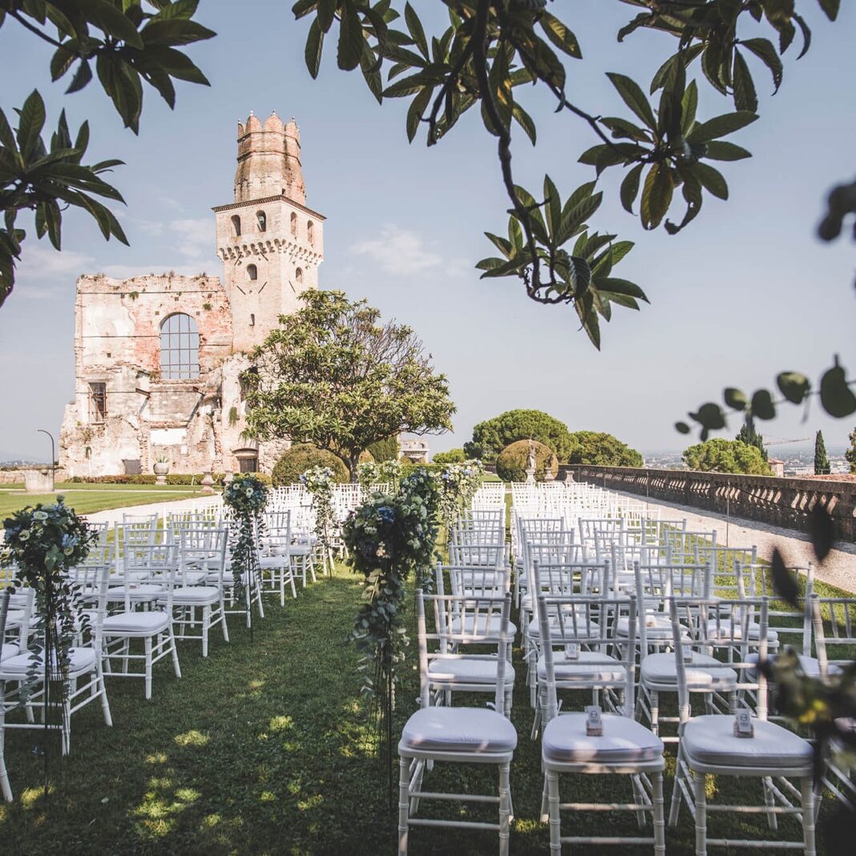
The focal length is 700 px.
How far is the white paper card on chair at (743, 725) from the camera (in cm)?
290.2
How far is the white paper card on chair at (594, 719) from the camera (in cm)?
296.7
